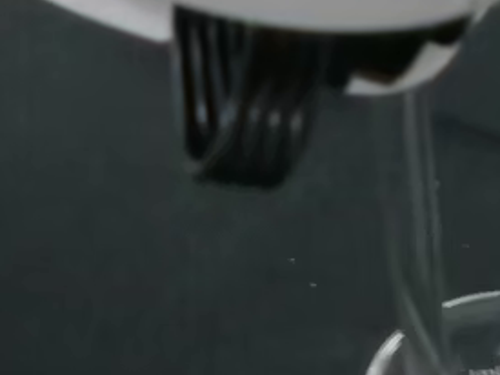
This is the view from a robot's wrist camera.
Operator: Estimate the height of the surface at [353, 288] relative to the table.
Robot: 0.0 centimetres.
